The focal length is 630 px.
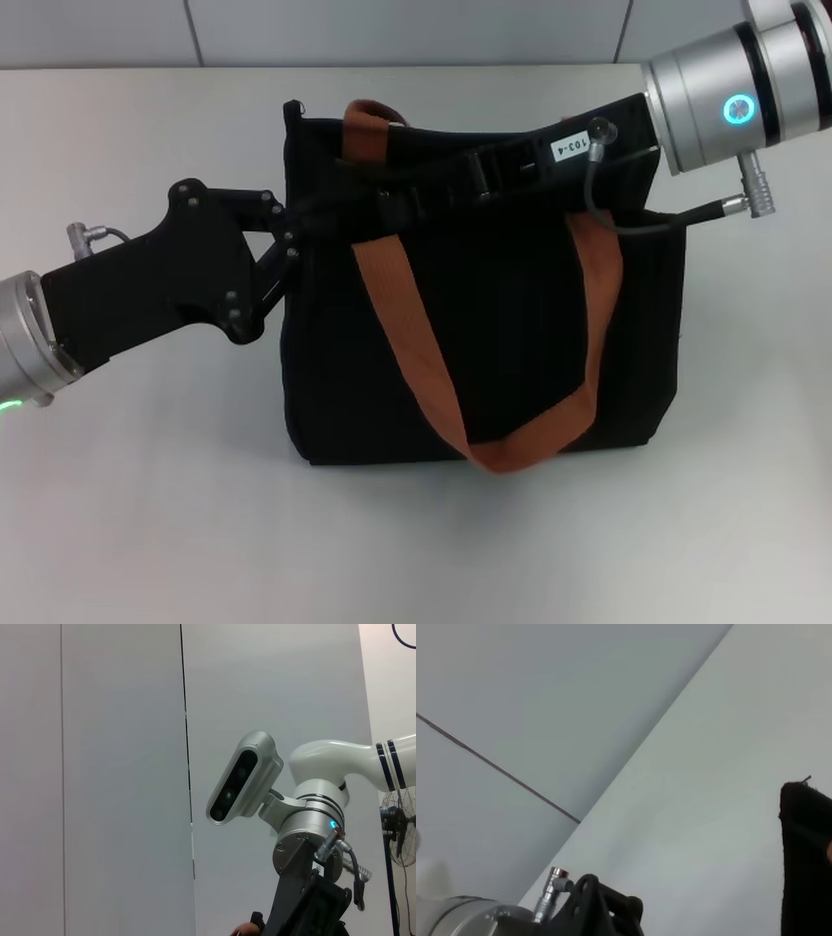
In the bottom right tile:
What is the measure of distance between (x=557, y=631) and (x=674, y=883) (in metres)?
0.353

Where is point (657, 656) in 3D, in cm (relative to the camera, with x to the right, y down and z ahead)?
(4.3, -16.1, 81.6)

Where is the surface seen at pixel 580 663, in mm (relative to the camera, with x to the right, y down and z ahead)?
(-55, -145, 784)

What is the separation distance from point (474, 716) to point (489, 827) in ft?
0.485

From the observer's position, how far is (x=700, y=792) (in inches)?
24.54

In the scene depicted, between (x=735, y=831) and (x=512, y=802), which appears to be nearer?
(x=735, y=831)

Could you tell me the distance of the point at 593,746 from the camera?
82.8 centimetres

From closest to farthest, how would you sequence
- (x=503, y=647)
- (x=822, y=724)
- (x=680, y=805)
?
(x=822, y=724), (x=680, y=805), (x=503, y=647)

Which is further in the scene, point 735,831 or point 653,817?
point 653,817

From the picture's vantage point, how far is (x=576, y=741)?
817mm

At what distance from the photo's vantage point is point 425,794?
2.528 ft

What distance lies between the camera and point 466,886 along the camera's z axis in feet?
2.731

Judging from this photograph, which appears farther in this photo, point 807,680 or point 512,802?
point 512,802

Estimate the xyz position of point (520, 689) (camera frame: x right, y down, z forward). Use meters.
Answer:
(-0.126, -0.110, 0.768)

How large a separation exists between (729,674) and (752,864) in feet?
0.906

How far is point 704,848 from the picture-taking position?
569 mm

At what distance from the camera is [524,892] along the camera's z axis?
86.1cm

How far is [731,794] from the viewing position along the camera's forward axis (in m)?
0.583

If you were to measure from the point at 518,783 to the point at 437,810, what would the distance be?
10.2 cm

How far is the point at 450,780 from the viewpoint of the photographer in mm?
776

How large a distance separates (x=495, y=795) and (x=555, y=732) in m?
0.110

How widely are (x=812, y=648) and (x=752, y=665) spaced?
8.4cm

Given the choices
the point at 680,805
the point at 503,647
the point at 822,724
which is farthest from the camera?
the point at 503,647
